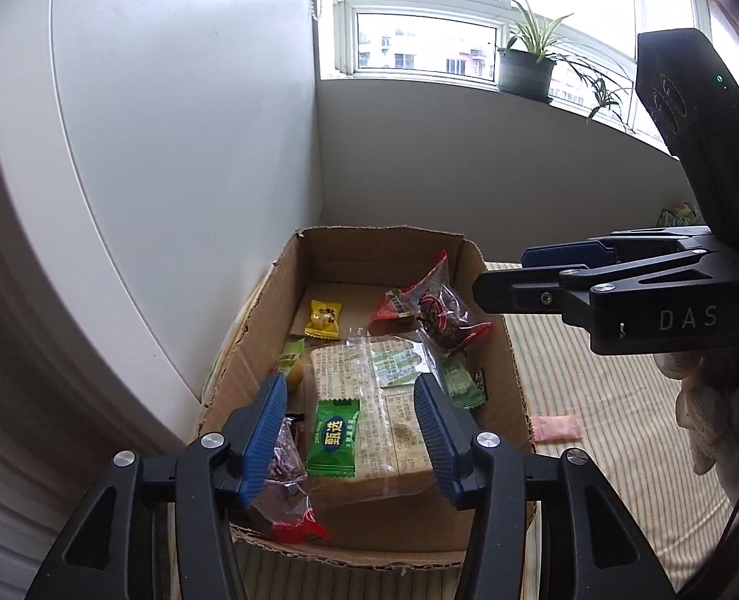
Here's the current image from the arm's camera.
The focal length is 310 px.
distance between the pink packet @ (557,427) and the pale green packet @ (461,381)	0.094 meters
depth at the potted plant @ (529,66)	0.498 meters
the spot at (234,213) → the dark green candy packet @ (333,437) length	0.216 meters
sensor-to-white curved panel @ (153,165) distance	0.136 meters
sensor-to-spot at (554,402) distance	0.218 meters
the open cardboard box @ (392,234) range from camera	0.288 meters
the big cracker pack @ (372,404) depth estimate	0.177 meters
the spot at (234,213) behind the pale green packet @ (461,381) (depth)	0.054 meters
